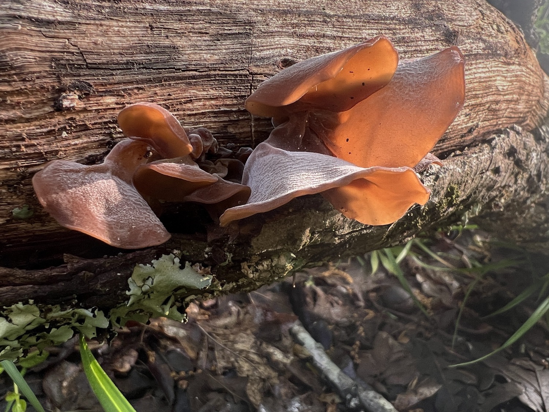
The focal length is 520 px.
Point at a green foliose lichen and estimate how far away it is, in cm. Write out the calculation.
Pixel: (159, 290)
Edge pixels: (110, 318), (196, 271)
Apparent size = sqrt((196 - 110)^2 + (318 - 271)^2) = 98 px
True size: about 3.3 cm
Distance = focal length * true size / apparent size = 520 * 3.3 / 98 = 17.5 cm
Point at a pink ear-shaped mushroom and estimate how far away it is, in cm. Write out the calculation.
Pixel: (352, 136)
Edge pixels: (220, 218), (463, 90)
Apparent size = sqrt((463 - 220)^2 + (218 - 90)^2) = 275 px
True size: about 9.1 cm
Distance = focal length * true size / apparent size = 520 * 9.1 / 275 = 17.2 cm
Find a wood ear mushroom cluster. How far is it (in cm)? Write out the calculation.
Pixel: (303, 154)
Edge pixels: (46, 207), (461, 101)
Apparent size = sqrt((461 - 46)^2 + (207 - 101)^2) = 428 px
True size: about 13.4 cm
Distance = focal length * true size / apparent size = 520 * 13.4 / 428 = 16.3 cm
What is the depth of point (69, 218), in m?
0.144
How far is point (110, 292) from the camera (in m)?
0.173
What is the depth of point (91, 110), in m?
0.173
